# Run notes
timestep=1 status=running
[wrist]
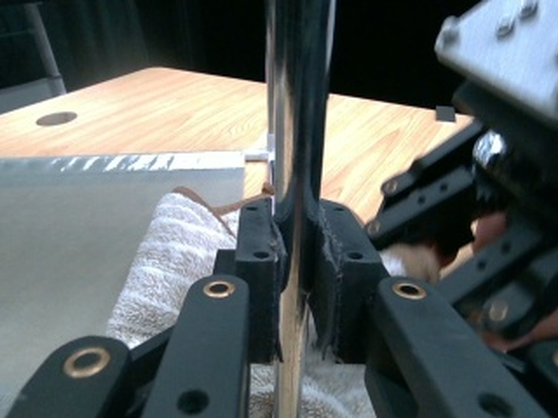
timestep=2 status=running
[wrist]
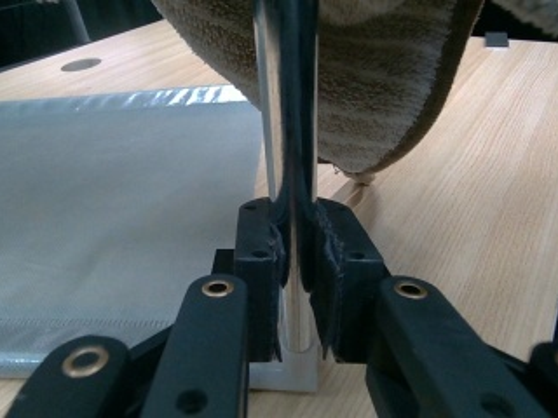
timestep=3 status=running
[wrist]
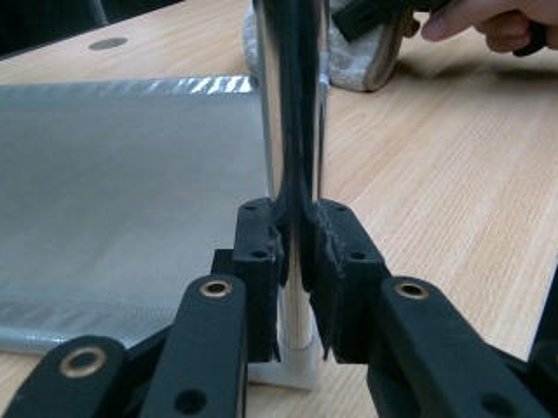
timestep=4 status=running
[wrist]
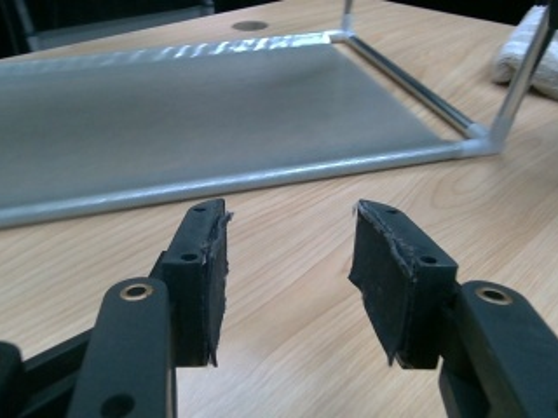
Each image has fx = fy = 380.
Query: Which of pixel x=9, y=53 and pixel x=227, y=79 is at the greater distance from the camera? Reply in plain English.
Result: I'd go with pixel x=9, y=53.
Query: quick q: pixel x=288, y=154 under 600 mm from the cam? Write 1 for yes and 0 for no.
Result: 1
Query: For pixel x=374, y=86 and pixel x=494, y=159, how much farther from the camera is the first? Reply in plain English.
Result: Roughly 93 mm farther from the camera.
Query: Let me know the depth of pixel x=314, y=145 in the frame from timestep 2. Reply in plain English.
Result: About 82 mm from the camera.
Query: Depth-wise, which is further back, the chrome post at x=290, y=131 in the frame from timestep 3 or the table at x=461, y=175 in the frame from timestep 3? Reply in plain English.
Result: It would be the table.
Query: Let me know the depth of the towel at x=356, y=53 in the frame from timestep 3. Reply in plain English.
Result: Roughly 308 mm from the viewpoint.
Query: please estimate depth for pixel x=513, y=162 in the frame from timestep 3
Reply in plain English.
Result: About 227 mm from the camera.
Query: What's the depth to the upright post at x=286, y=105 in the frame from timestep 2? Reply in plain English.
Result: 75 mm.
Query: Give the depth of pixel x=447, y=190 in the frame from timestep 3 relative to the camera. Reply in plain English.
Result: Depth: 211 mm.
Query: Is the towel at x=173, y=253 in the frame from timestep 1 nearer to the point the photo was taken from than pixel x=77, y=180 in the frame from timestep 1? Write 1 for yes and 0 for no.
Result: 1
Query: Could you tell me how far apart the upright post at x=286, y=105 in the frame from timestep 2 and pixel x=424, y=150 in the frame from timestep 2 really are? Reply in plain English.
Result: About 201 mm apart.
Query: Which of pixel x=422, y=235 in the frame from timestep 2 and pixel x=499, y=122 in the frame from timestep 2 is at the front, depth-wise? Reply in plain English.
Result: I'd say pixel x=422, y=235 in the frame from timestep 2.
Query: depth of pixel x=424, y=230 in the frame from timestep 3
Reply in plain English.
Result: It's roughly 189 mm from the lens.
